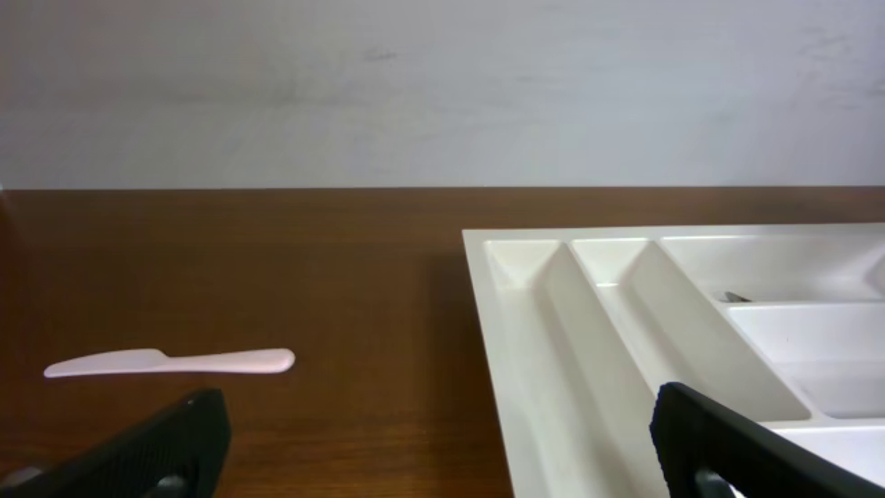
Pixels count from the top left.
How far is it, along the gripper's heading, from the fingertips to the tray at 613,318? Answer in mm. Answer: Roughly 193 millimetres ahead of the tips.
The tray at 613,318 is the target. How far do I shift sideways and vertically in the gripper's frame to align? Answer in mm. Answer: Go 120 millimetres to the right and 111 millimetres down.
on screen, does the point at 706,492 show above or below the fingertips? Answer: The point at 706,492 appears below the fingertips in the frame.
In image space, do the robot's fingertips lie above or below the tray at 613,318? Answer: In the photo, the robot's fingertips are below the tray at 613,318.
